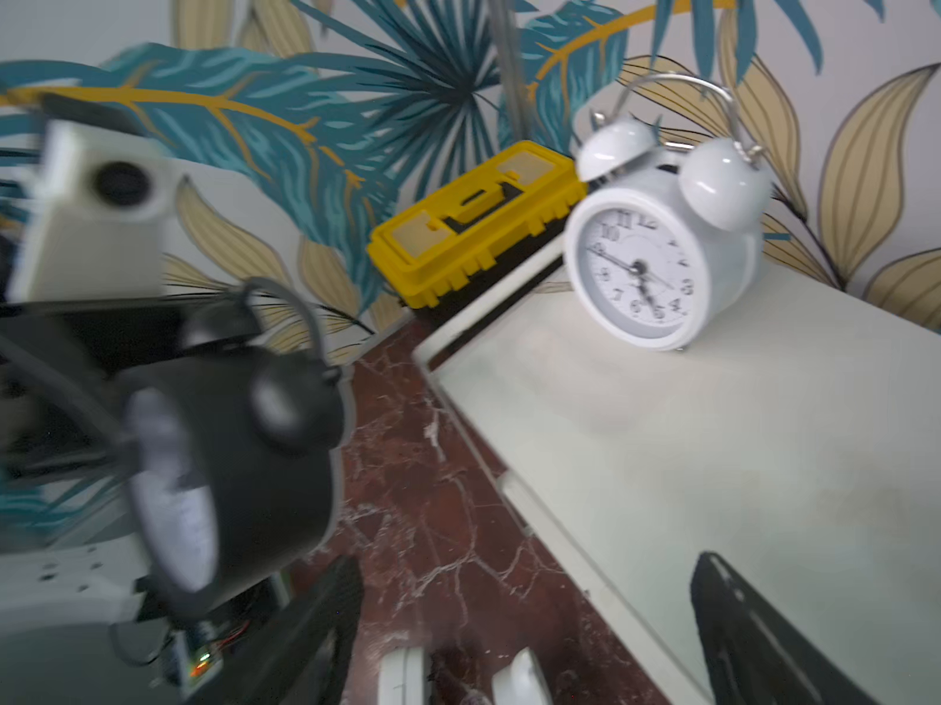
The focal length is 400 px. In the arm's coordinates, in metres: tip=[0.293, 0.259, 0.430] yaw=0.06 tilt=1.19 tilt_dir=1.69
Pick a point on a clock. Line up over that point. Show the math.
Clock: pixel (653, 209)
Going straight down, the gripper lands at: (584, 685)
Offset right in the image ~ 0.053 m
Offset up in the image ~ 0.121 m
Image right, in the arm's axes = (cos(yaw), sin(yaw)) = (cos(0.06), sin(0.06)) = (0.998, 0.060)
Image up, in the arm's axes = (-sin(yaw), cos(yaw)) = (-0.060, 0.998)
Move = offset right * image right + offset up * image up = 0.053 * (0.998, 0.060) + 0.121 * (-0.060, 0.998) = (0.046, 0.124) m
New position = tip + move = (0.293, 0.259) + (0.046, 0.124) = (0.339, 0.383) m
Length of the move = sqrt(0.046**2 + 0.124**2) = 0.132 m
Lined up before the move (within 0.02 m)? 0.132 >= 0.02, so no
